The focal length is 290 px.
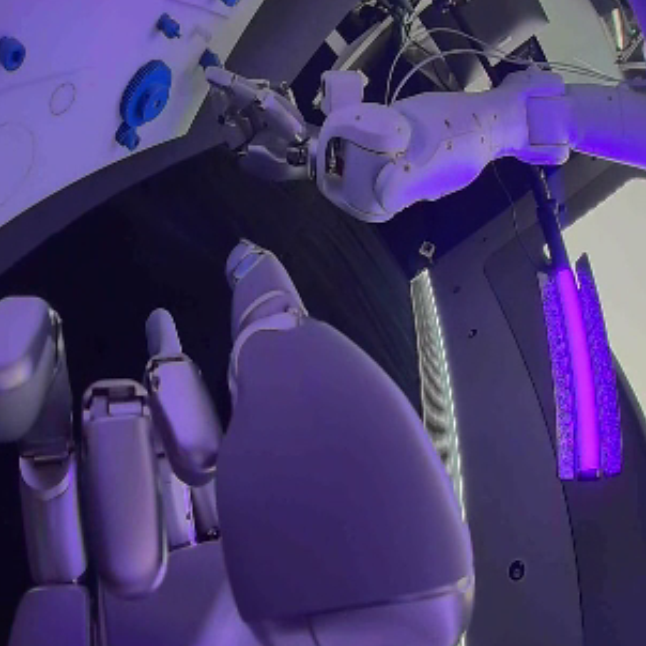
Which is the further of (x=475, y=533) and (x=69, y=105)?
(x=475, y=533)

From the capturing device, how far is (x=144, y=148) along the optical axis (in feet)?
0.977

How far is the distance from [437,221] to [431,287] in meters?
0.550

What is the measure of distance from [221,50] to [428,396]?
6.548 ft

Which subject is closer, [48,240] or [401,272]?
[48,240]

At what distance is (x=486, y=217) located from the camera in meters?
2.739

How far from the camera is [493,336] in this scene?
1.853 metres

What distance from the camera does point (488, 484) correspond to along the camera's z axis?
128.2cm

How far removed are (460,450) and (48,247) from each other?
1.818 meters

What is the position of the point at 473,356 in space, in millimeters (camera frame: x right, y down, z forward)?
(1037, 151, 1884)

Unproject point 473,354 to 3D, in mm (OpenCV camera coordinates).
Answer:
(1044, 141, 1898)

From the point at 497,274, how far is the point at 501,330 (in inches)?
20.29

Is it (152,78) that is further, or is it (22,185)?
(152,78)

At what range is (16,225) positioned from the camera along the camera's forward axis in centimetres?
15.9

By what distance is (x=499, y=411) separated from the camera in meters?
1.493

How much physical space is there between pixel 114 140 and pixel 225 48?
0.169m

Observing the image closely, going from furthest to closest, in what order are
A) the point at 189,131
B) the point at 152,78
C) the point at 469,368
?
the point at 469,368, the point at 189,131, the point at 152,78

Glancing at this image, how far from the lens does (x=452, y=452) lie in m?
1.554

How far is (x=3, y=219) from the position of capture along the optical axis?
0.426ft

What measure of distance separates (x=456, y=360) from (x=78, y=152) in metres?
2.162

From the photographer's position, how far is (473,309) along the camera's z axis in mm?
2158

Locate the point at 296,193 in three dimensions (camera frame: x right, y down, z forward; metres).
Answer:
(-0.141, -0.632, 1.716)

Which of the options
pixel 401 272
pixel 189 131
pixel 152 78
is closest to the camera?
pixel 152 78
